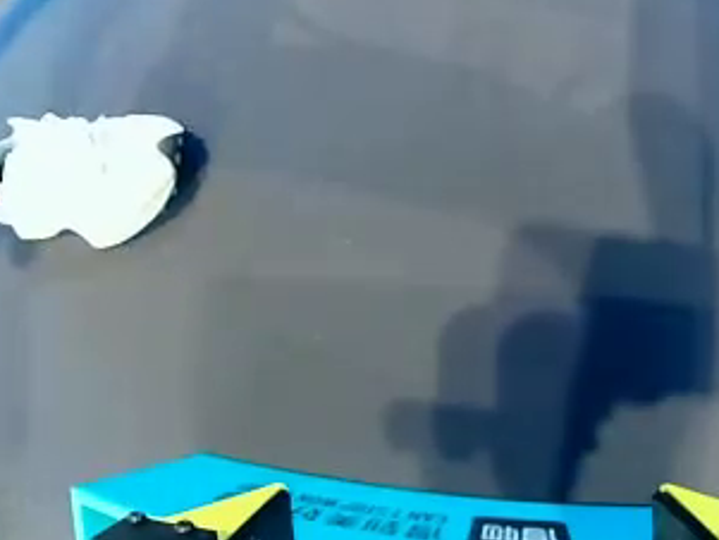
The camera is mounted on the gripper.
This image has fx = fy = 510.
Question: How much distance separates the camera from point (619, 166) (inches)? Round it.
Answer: Point (619, 166) sits about 13 inches away.

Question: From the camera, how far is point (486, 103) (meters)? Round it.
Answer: Approximately 0.36 meters.

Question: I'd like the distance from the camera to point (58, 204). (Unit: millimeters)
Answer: Roughly 423 millimeters from the viewpoint.

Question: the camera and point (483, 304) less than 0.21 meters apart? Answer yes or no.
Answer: No

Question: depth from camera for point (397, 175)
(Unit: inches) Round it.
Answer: The camera is 15 inches from point (397, 175).

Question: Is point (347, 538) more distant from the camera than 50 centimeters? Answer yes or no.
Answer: No

